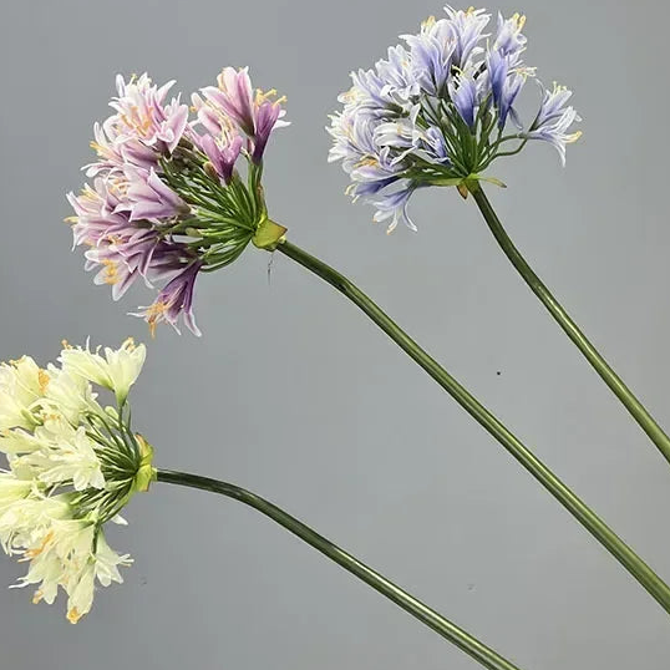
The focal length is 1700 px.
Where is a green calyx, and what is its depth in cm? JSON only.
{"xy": [143, 467], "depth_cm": 70.3}
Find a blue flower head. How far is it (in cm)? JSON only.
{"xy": [441, 111], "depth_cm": 74.2}
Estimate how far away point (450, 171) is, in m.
0.743
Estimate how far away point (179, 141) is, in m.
0.695
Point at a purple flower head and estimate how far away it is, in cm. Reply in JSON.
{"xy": [174, 188], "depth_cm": 69.6}
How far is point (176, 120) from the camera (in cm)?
69.2
